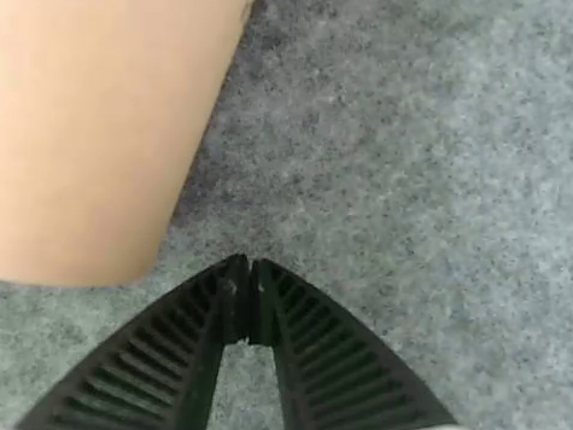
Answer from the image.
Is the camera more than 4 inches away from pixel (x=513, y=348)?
Yes
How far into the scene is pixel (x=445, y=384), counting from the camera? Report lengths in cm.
15.1 centimeters
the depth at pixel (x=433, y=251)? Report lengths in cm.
14.9 centimeters
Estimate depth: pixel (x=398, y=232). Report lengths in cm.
14.9 centimeters
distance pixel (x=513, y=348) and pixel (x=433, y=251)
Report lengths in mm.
33 millimeters
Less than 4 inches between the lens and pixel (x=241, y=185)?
No
